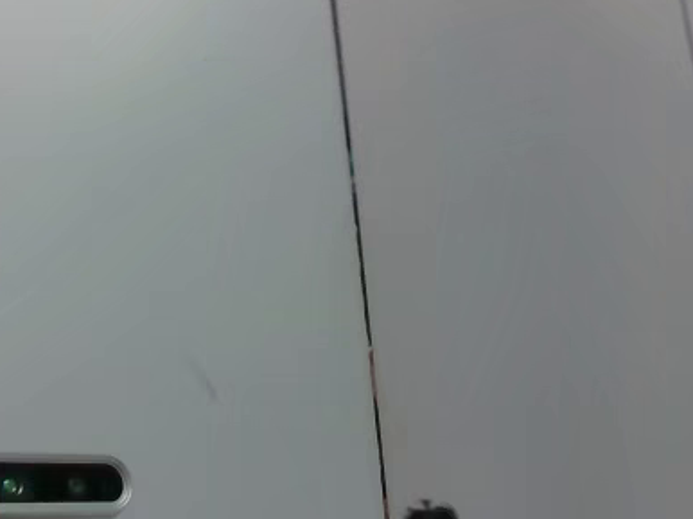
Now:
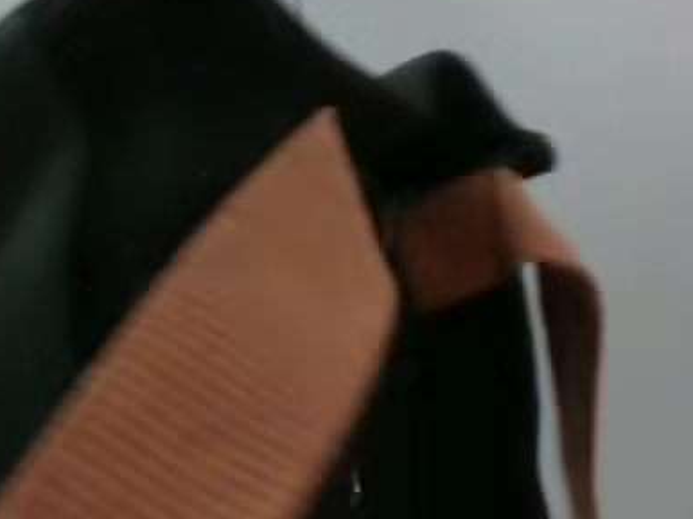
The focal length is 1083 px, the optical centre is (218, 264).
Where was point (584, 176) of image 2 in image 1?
out of view
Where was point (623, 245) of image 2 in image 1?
out of view
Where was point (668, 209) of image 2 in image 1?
out of view
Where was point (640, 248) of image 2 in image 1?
out of view
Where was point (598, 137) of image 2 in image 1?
out of view
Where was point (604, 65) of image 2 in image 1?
out of view
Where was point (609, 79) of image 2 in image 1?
out of view
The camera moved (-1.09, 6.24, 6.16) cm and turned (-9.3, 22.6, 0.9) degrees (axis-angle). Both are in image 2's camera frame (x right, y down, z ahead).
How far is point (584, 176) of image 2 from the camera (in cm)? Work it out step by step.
In image 1: out of view, so can't triangulate
Estimated depth: about 52.8 cm
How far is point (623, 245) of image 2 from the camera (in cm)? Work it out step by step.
In image 1: out of view, so can't triangulate
Estimated depth: about 51.6 cm
